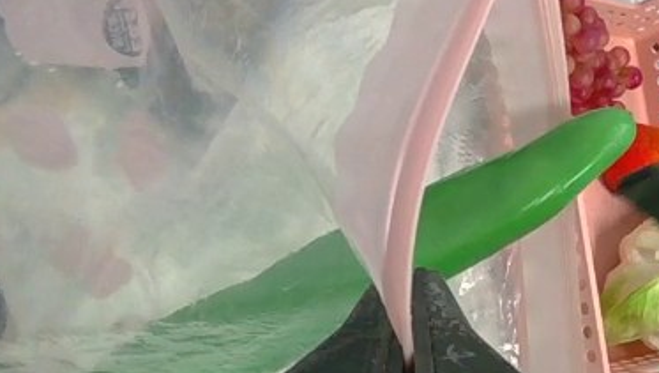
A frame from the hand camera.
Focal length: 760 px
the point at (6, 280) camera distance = 12.8 inches
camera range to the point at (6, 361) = 12.2 inches
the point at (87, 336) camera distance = 12.8 inches
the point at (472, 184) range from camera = 6.8 inches
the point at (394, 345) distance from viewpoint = 4.1 inches
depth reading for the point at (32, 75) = 13.7 inches
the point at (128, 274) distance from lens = 13.3 inches
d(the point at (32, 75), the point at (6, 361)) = 4.8 inches
